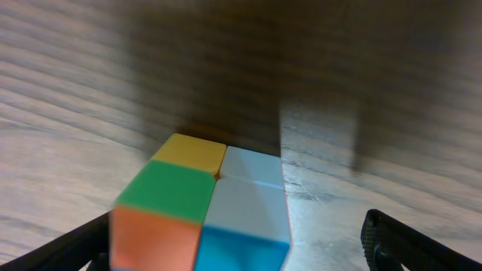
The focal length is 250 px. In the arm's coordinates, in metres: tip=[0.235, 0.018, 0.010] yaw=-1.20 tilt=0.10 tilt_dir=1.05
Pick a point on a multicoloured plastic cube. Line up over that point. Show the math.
Multicoloured plastic cube: pixel (203, 203)
Spot straight below the gripper: (245, 186)
Gap right in the image: about -0.010 m
Gap up in the image: about 0.021 m, ignoring height (the point only appears below the landing spot because of the viewpoint)
Image right, in the arm's axes = (cos(yaw), sin(yaw)) = (cos(-1.20), sin(-1.20)) = (0.362, -0.932)
Image up, in the arm's axes = (-sin(yaw), cos(yaw)) = (0.932, 0.362)
Move = gap right * image right + gap up * image up = -0.010 * (0.362, -0.932) + 0.021 * (0.932, 0.362) = (0.016, 0.017) m
New position = tip + move = (0.235, 0.018) + (0.016, 0.017) = (0.251, 0.035) m
Distance to move = sqrt(0.016^2 + 0.017^2) = 0.023 m
Lined up before the move (within 0.02 m)? 0.023 >= 0.02, so no
